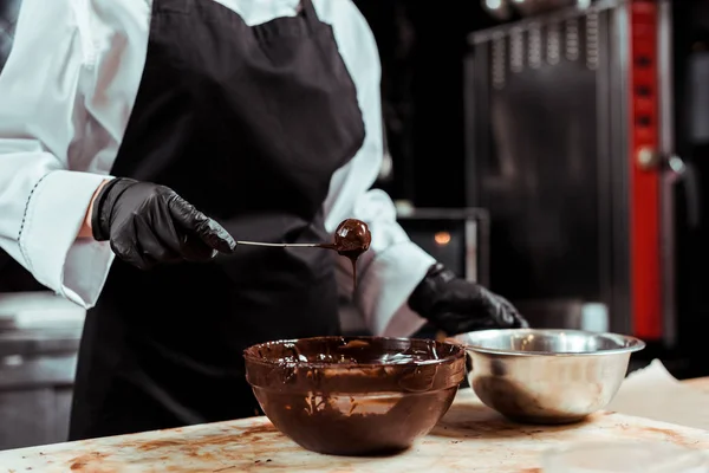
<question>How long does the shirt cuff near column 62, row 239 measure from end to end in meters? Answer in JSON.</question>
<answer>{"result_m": 0.15}</answer>
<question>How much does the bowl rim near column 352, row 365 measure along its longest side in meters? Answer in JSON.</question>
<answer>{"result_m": 0.21}</answer>
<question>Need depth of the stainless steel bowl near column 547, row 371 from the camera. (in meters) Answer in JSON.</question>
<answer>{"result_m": 1.28}</answer>
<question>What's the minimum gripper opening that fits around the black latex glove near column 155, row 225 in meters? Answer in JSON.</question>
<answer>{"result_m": 0.09}</answer>
